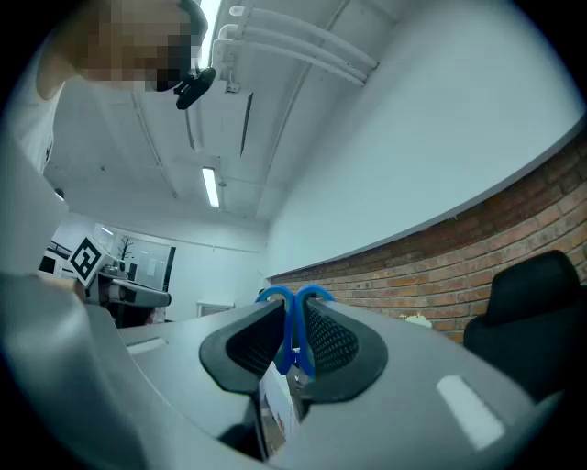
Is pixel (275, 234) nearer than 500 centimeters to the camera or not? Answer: Yes.
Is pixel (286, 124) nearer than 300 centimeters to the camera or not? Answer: Yes.
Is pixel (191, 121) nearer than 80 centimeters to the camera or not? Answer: No.
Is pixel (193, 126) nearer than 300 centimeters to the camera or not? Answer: Yes.
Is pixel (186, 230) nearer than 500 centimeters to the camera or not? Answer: Yes.
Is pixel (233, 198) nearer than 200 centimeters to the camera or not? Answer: No.
